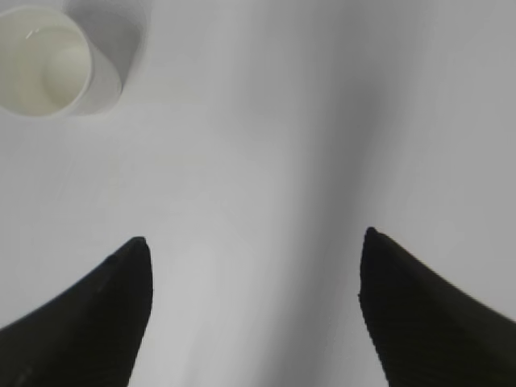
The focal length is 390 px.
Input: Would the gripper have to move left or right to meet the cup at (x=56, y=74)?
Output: left
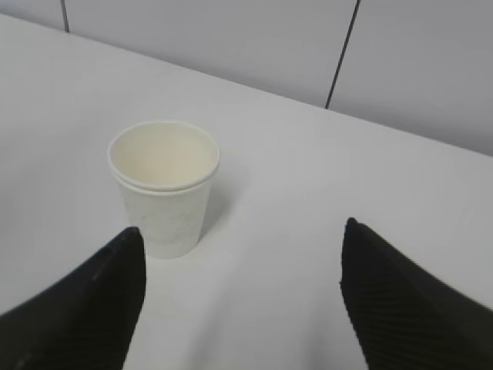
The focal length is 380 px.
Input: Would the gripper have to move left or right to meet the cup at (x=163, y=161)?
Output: left
